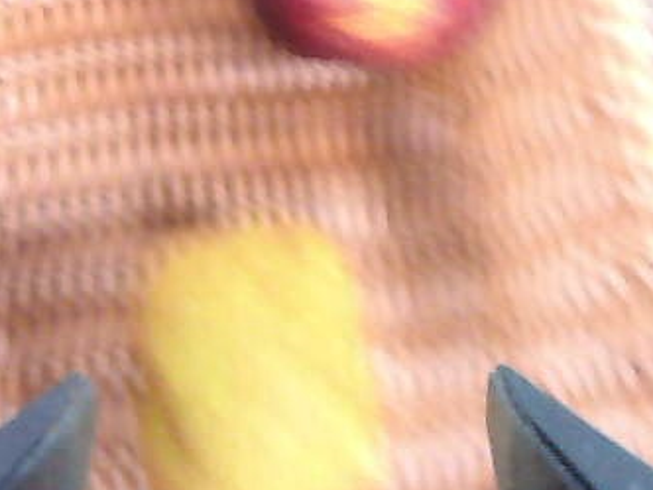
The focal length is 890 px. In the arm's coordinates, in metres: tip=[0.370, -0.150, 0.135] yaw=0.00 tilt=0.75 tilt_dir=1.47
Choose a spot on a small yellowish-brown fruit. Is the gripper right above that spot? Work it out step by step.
Small yellowish-brown fruit: pixel (256, 388)
Going straight down, the gripper lands at: (272, 443)
Gap right in the picture ≈ -0.004 m
Gap up in the picture ≈ 0.010 m
Picture right, in the arm's axes = (cos(yaw), sin(yaw)) = (cos(0.00), sin(0.00)) = (1.000, 0.000)
Picture up, in the arm's axes = (-sin(yaw), cos(yaw)) = (0.000, 1.000)
Move = gap right · picture right + gap up · picture up = -0.004 · (1.000, 0.000) + 0.010 · (0.000, 1.000) = (-0.004, 0.010) m
Target = tip + move = (0.370, -0.150) + (-0.004, 0.010) = (0.366, -0.140) m
Length of the move = √((-0.004)² + 0.010²) = 0.011 m
Lined up (within 0.02 m)? 0.011 < 0.02, so yes
